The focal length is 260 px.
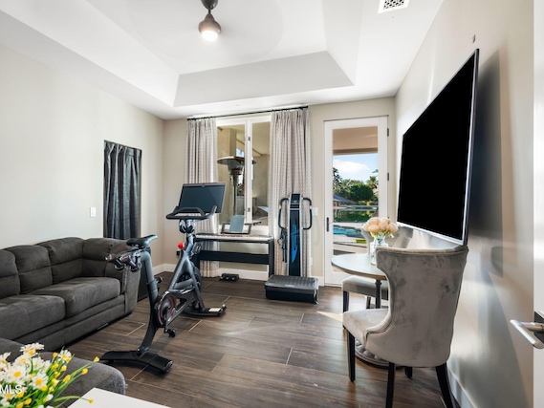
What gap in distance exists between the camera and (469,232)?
166 cm

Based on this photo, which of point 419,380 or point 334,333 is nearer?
point 419,380

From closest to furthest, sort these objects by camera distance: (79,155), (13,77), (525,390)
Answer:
1. (525,390)
2. (13,77)
3. (79,155)

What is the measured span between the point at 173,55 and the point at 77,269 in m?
2.83

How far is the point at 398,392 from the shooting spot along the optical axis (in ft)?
6.13

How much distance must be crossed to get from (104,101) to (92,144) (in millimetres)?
650

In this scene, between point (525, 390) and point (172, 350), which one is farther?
point (172, 350)

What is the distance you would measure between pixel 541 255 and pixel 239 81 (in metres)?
3.70

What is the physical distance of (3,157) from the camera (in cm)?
244

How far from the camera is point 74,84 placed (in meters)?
3.14

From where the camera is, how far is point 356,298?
11.9ft

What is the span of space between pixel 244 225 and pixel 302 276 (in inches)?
51.1

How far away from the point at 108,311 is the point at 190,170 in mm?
2589

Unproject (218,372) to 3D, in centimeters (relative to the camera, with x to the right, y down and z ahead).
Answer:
(-41, 127, 199)

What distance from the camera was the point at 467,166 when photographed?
1.34m

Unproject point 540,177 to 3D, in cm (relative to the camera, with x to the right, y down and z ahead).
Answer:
(69, -7, 71)

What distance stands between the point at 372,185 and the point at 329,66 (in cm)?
177

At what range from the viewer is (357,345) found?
2427 mm

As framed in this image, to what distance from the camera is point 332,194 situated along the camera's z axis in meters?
4.19

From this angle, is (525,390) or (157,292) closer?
(525,390)

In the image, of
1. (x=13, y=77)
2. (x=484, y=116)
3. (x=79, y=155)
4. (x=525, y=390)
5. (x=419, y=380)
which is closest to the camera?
(x=525, y=390)

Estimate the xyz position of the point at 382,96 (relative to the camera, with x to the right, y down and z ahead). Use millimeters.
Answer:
(1587, -1560, 3909)

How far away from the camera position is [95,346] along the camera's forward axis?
2.27 meters
